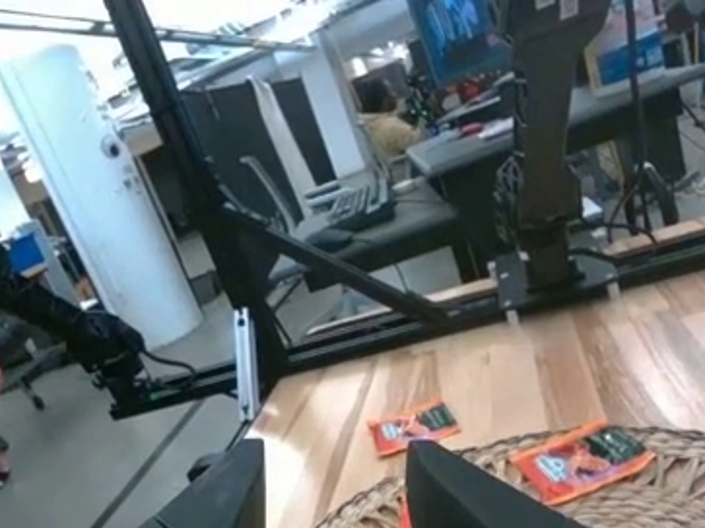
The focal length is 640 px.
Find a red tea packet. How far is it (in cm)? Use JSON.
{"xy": [591, 457], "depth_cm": 42.9}
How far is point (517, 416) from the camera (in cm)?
53.1
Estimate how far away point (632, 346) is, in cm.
56.6
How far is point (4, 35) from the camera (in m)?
4.245
